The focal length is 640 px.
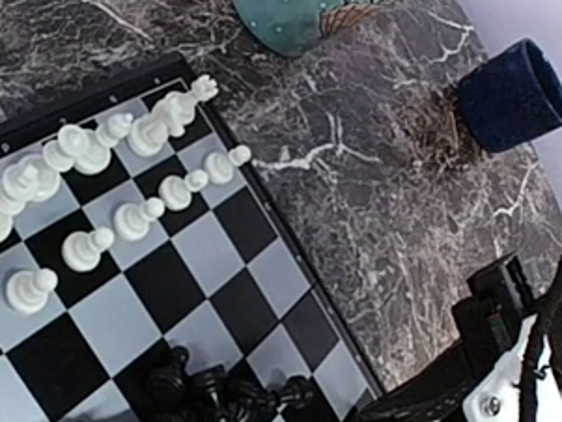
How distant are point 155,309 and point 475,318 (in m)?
0.135

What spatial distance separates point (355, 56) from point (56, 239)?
323mm

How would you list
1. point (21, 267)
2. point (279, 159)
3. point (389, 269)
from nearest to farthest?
point (21, 267), point (279, 159), point (389, 269)

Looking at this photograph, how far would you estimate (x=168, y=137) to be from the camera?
0.987 ft

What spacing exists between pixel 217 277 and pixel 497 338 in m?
0.128

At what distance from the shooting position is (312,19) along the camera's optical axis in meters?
0.387

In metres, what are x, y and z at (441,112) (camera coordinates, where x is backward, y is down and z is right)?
(-0.570, -0.087, 0.148)

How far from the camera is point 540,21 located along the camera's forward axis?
75.7 centimetres

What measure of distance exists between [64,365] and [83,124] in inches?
4.16

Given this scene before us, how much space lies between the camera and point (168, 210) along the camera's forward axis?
0.938 feet

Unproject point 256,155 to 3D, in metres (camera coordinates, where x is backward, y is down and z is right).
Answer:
(-0.368, -0.031, -0.014)

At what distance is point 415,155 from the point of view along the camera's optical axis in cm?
50.5

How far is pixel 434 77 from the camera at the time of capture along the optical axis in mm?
588

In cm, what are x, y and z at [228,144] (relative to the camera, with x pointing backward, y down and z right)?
(-33.1, -3.4, -2.7)

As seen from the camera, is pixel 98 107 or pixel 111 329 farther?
pixel 98 107

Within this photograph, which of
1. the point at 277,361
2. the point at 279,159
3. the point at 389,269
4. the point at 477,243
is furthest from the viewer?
the point at 477,243

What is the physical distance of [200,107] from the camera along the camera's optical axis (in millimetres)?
325

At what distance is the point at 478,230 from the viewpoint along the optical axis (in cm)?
54.1

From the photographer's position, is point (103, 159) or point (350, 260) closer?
point (103, 159)

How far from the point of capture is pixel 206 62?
36.6 centimetres

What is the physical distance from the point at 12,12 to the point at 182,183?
119mm

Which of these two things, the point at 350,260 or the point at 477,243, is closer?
the point at 350,260

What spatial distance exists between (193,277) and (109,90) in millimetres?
94
